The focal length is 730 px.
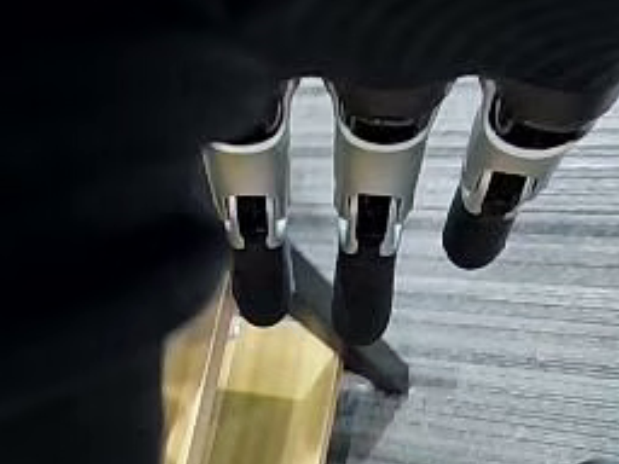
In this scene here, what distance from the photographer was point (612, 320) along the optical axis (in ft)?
1.803

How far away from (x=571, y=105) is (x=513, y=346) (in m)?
0.497

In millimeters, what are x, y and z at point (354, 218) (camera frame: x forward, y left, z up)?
(148, -9, 2)

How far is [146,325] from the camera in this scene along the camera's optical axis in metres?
0.055

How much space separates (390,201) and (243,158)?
0.115ft

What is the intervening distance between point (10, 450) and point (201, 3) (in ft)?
0.110

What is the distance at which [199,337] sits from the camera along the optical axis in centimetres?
35.5

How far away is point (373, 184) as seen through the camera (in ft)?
0.449

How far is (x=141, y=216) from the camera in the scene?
5.4cm

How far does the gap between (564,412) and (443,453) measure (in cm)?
9.6

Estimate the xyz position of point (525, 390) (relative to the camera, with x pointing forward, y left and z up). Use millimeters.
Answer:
(551, -167, -122)

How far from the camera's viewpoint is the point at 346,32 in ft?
0.233

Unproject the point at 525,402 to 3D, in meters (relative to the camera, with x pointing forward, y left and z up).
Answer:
(0.547, -0.166, -0.131)

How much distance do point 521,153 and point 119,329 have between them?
0.091 metres

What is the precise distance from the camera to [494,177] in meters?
0.140

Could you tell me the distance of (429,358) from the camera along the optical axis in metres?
0.587

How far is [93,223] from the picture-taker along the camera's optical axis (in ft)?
0.167

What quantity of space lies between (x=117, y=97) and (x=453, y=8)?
0.113ft
